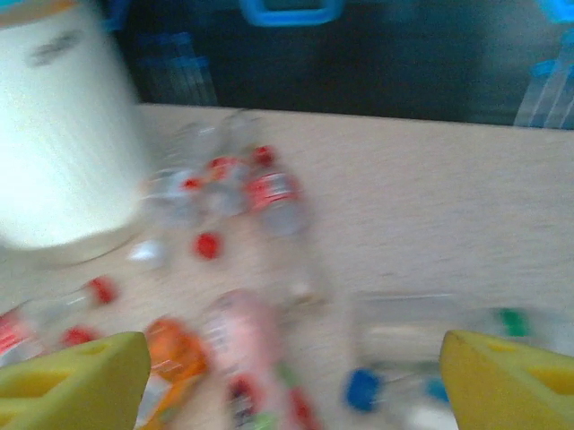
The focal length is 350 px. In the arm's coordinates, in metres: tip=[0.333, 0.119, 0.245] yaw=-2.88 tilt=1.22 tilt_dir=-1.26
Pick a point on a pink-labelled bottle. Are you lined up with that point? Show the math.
Pink-labelled bottle: pixel (27, 336)
Going straight down, the gripper lands: below the picture
Gap right in the picture ≈ -0.293 m
Gap up in the picture ≈ 0.113 m
Picture right, in the arm's axes = (cos(yaw), sin(yaw)) = (cos(-2.88), sin(-2.88)) = (-0.966, -0.259)
Picture up, in the arm's axes = (-sin(yaw), cos(yaw)) = (0.259, -0.966)
Move = gap right · picture right + gap up · picture up = -0.293 · (-0.966, -0.259) + 0.113 · (0.259, -0.966) = (0.312, -0.033) m
Goal = tip + move = (0.333, 0.119) + (0.312, -0.033) = (0.645, 0.086) m
Distance to move = √(0.312² + (-0.033)²) = 0.314 m
Lined up (within 0.02 m)? 0.314 ≥ 0.02, so no
